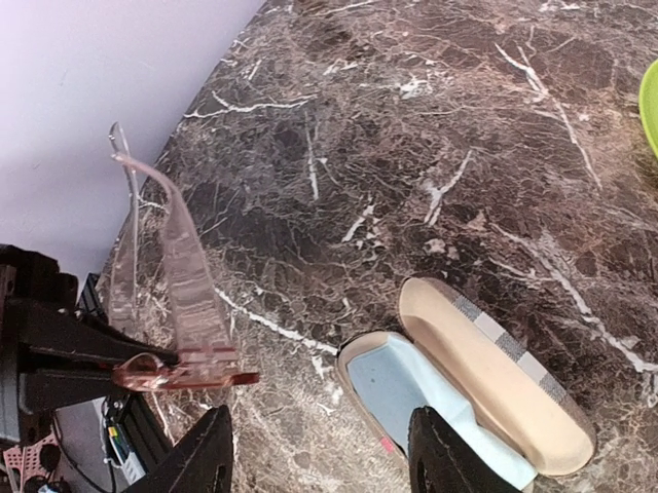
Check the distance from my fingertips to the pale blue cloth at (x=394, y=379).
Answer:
Approx. 5.6 in
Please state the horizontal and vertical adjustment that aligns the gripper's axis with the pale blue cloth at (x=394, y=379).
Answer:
Right: 1.9 in / down: 3.4 in
